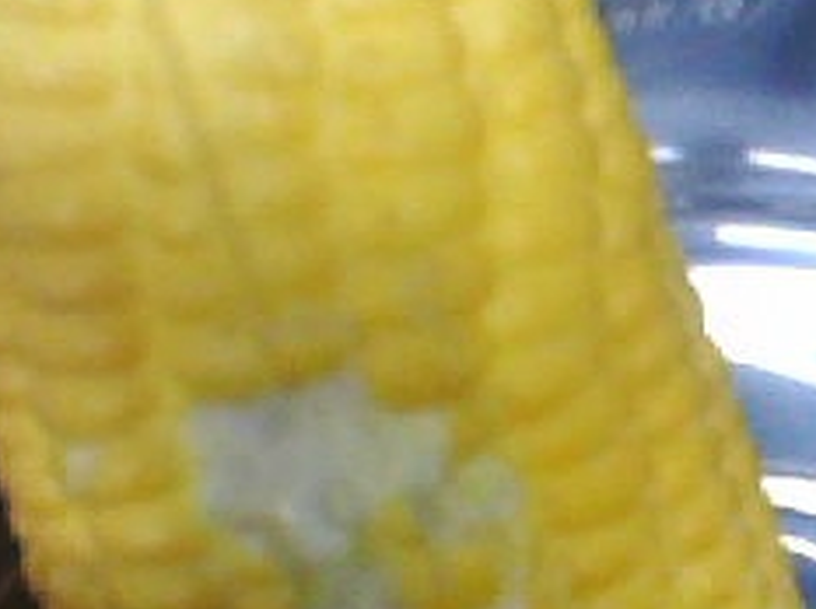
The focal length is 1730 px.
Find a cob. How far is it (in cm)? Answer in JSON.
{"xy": [348, 386], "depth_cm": 8.7}
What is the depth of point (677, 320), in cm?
9.8
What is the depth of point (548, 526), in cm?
9.1
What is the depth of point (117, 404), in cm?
8.9
